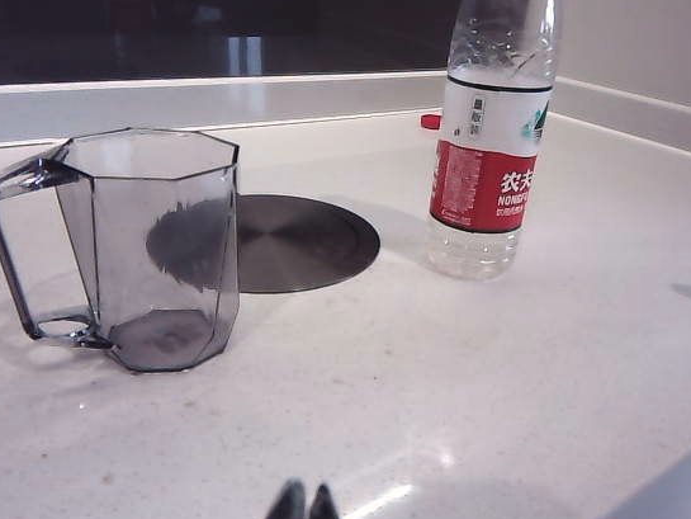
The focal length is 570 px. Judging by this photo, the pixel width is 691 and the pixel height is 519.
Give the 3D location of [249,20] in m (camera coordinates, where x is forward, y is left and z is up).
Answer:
(0.721, 0.118, 0.292)

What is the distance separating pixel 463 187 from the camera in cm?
36.8

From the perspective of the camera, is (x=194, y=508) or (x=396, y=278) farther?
(x=396, y=278)

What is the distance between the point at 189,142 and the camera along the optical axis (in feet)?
0.963

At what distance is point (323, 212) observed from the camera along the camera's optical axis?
484 mm

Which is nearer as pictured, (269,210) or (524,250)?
(524,250)

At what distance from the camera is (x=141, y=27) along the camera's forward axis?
25.99 inches

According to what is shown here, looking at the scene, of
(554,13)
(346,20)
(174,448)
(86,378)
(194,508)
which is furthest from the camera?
(346,20)

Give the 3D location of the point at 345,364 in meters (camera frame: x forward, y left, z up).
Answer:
(0.300, 0.000, -0.055)

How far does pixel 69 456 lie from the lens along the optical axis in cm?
23.6

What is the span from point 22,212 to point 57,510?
11.90 inches

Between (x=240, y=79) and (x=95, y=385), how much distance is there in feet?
1.766

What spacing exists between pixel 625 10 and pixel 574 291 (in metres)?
0.637

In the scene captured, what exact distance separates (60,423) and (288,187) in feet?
1.066

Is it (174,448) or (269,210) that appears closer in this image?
(174,448)

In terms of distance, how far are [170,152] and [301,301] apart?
0.116 metres

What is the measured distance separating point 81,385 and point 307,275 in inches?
6.05

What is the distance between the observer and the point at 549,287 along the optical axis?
0.392 meters

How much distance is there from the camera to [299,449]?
0.245 metres

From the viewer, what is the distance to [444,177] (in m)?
0.378

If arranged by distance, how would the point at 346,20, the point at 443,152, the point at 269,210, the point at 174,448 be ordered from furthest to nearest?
the point at 346,20 > the point at 269,210 > the point at 443,152 > the point at 174,448

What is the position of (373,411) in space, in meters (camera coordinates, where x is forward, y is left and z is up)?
(0.270, -0.013, -0.072)

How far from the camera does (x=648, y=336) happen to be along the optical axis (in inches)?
13.46
